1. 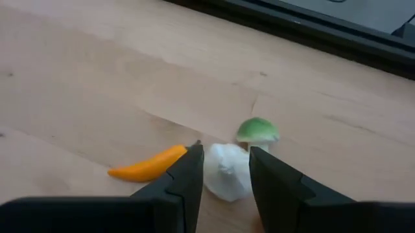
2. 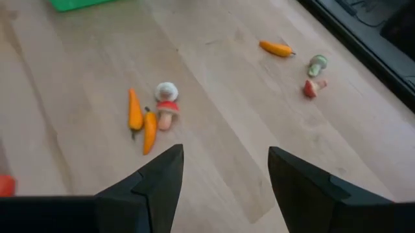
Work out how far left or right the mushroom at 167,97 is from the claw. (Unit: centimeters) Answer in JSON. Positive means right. {"right_cm": -6.4}
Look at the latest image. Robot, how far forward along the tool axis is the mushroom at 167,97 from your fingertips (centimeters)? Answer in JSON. {"result_cm": 16.6}
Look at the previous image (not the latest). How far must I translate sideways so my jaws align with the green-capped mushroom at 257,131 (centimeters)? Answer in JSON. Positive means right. {"right_cm": 2.0}
